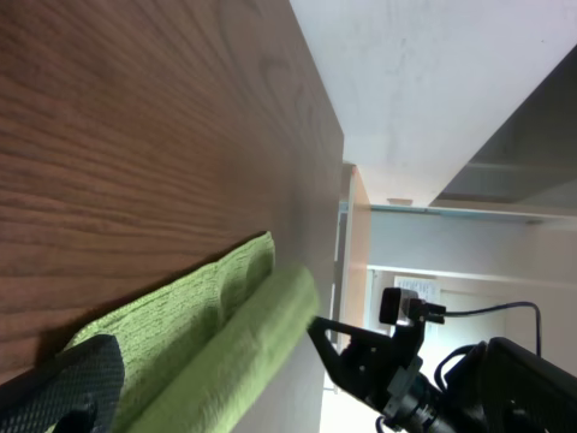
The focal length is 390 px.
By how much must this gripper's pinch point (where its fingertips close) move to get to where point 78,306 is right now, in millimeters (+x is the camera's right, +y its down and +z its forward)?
(-91, 4, 73)

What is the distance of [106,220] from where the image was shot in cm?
18.2

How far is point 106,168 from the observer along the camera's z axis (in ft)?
0.587

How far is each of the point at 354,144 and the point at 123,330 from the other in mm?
1055

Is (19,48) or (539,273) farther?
(539,273)

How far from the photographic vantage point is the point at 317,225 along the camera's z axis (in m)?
0.757

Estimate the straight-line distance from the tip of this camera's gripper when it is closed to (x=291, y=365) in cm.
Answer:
55.6

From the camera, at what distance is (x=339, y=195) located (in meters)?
1.041

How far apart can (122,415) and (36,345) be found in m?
0.075

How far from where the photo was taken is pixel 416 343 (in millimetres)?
388

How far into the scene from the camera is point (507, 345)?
8.4cm

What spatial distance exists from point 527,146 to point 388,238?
132.3cm

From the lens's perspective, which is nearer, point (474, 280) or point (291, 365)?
point (291, 365)

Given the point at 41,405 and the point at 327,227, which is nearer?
the point at 41,405

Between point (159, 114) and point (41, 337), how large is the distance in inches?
4.86

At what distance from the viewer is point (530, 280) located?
9.923ft

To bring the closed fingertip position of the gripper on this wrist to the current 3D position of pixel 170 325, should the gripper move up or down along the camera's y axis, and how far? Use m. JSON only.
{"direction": "down", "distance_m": 0.033}

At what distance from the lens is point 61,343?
0.528ft

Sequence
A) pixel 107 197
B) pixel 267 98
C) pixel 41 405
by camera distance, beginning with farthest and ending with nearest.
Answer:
pixel 267 98 > pixel 107 197 > pixel 41 405

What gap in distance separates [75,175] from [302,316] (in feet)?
0.847

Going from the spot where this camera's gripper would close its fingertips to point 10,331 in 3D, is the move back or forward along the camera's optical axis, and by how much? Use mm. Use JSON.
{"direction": "forward", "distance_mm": 43}

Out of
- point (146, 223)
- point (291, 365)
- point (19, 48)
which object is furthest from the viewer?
point (291, 365)

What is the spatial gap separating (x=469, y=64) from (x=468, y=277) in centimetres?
296.7

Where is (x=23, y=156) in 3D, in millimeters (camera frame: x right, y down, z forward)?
(-93, -21, 138)

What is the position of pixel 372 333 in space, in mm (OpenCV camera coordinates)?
(85, 119, 392)

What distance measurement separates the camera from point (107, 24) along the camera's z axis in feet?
0.564

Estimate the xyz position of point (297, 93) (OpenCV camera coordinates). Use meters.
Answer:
(0.012, -0.162, 0.515)
